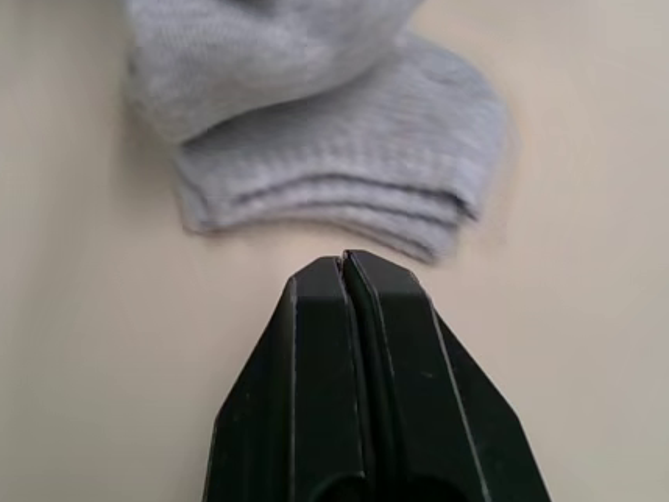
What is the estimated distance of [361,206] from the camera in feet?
0.543

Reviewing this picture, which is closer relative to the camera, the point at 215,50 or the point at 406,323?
the point at 406,323

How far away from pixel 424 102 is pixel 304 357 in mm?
130

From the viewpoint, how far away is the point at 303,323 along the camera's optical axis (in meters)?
0.072

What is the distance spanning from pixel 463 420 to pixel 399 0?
0.363 feet

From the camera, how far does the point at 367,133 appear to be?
17.1 centimetres

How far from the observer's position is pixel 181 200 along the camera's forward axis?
17.2cm

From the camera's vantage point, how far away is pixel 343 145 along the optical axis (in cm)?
16.9

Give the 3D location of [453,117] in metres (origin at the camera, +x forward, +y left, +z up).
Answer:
(0.179, -0.035, 0.039)

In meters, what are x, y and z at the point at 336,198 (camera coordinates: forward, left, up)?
(0.166, 0.000, 0.014)

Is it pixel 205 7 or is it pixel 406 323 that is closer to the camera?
pixel 406 323

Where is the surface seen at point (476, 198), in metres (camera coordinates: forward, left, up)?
(0.169, -0.039, 0.014)

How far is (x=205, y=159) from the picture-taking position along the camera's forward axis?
0.167 m

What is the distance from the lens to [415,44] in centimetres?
19.6

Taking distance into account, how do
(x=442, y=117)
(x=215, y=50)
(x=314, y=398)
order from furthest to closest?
(x=442, y=117) > (x=215, y=50) > (x=314, y=398)

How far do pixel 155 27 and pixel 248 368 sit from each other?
0.087 meters

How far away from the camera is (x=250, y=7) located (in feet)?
0.431

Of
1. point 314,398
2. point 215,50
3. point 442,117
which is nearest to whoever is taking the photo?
point 314,398

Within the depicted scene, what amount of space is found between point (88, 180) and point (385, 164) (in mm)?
88

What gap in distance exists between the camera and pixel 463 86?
0.187 meters

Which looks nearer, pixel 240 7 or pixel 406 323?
pixel 406 323

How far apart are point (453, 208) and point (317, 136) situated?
4.2 cm
